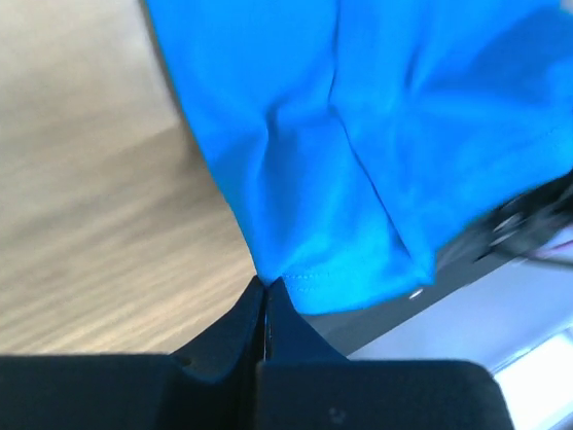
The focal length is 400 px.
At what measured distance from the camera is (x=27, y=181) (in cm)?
14.6

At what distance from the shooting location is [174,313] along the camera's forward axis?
0.751ft

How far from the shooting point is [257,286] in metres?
0.125

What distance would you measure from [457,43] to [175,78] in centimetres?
13.4

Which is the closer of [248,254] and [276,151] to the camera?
[276,151]

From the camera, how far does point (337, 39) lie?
17.0cm

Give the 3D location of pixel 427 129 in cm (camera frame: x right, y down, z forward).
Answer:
(6.6, -4.0, 19.1)

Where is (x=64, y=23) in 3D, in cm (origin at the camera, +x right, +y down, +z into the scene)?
(-6.8, -5.9, 12.4)

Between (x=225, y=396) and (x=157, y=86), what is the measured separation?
131 millimetres

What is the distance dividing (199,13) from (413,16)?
94 mm

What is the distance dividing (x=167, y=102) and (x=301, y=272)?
82 millimetres

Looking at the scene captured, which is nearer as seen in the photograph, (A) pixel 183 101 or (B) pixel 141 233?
(A) pixel 183 101

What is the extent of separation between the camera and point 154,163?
0.167 m

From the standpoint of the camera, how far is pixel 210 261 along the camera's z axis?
218 millimetres

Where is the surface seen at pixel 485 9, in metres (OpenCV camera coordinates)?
(0.093, -0.096, 0.191)

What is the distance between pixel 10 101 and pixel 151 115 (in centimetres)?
4.5

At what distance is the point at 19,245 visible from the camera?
159mm

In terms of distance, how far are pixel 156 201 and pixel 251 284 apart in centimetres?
7.4

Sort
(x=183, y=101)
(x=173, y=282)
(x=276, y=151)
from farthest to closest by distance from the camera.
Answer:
(x=173, y=282), (x=276, y=151), (x=183, y=101)

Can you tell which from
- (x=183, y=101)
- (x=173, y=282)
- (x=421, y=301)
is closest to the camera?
(x=183, y=101)

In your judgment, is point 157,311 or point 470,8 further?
point 157,311

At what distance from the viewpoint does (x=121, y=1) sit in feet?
0.422

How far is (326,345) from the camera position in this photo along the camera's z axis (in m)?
0.078
